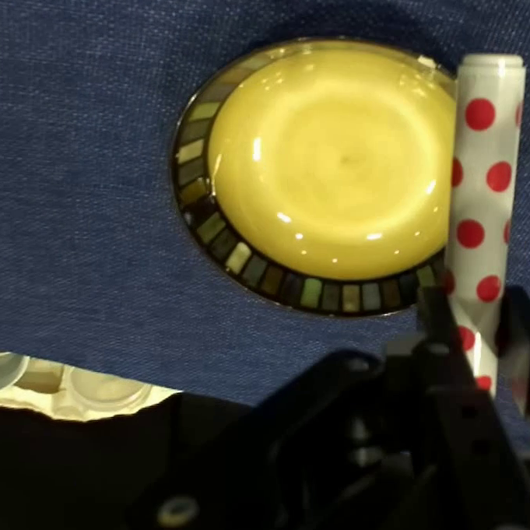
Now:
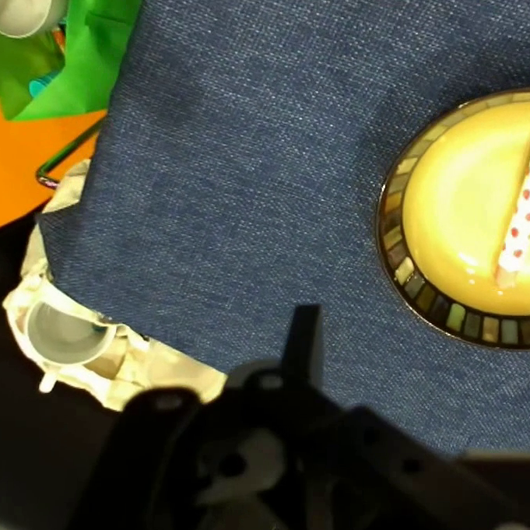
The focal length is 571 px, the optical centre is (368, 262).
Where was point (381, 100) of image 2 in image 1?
[160, 78]
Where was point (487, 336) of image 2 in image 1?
[348, 306]
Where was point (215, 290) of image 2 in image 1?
[82, 304]
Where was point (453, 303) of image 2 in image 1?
[306, 279]
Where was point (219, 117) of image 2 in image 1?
[2, 131]
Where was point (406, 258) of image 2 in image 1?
[239, 244]
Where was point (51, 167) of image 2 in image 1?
out of view
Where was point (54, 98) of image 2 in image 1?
out of view
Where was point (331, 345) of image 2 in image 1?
[219, 334]
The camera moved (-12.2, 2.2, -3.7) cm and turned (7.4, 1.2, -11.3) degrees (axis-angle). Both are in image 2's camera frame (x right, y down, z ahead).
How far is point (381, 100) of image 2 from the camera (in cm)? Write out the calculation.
In image 1: (160, 78)
Lens distortion: small
Without the rotation = (160, 78) rotated by (-7.4, -1.2, 11.3) degrees = (186, 118)
Parallax in x = 186 - 381 = -195 px
Pixels from centre = 186 - 368 = -182 px
Depth = (focal length * move right - pixels from centre * move ahead) / parallax = (571 * (-12.2) - (-182) * (-3.7)) / (-195) = (-6966.2 - 673.4) / (-195) = -7639.6 / (-195) = 39.2 cm
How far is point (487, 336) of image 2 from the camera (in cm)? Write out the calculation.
In image 1: (348, 306)
Lens distortion: small
Without the rotation = (348, 306) rotated by (-7.4, -1.2, 11.3) degrees = (320, 375)
Parallax in x = 320 - 487 = -167 px
Pixels from centre = 320 - 368 = -48 px
Depth = (focal length * move right - pixels from centre * move ahead) / parallax = (571 * (-12.2) - (-48) * (-3.7)) / (-167) = (-6966.2 - 177.6) / (-167) = -7143.8 / (-167) = 42.8 cm
